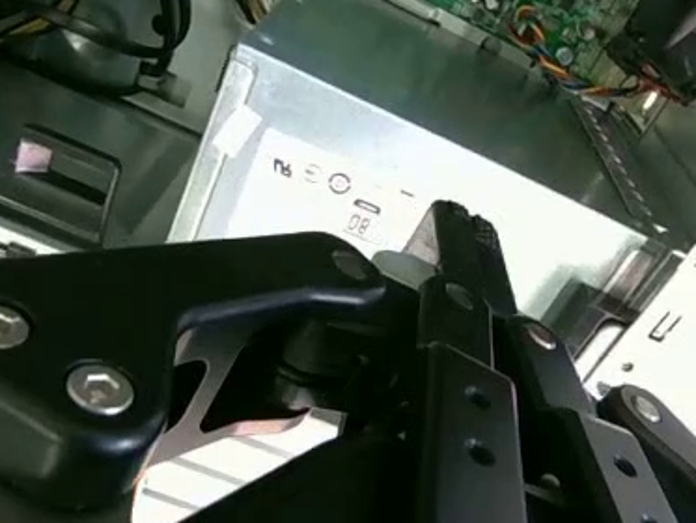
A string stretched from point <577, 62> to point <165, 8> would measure 187 mm.
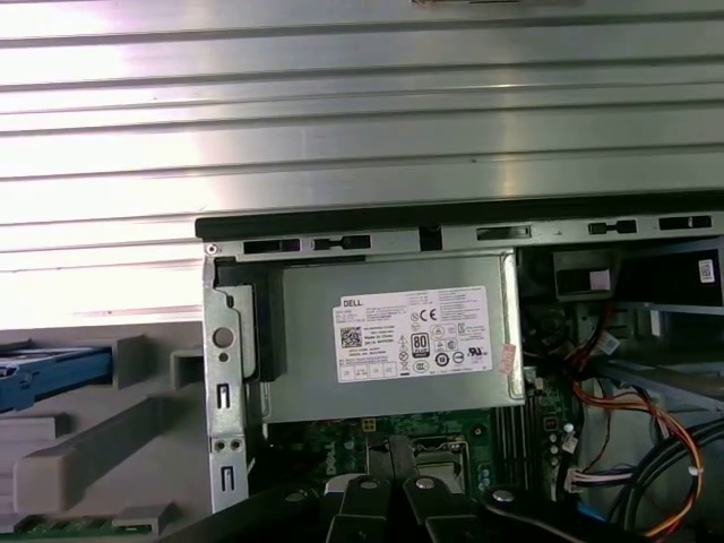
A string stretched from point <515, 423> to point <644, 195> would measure 214 mm.
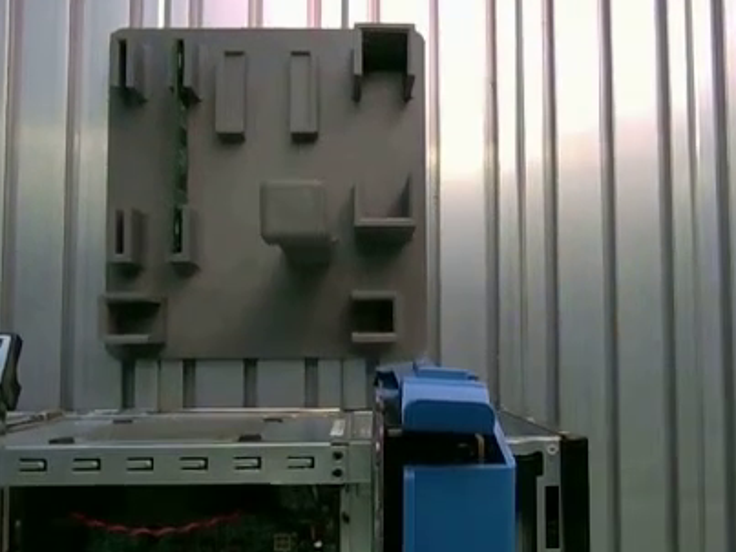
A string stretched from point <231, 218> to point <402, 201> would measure 111 mm.
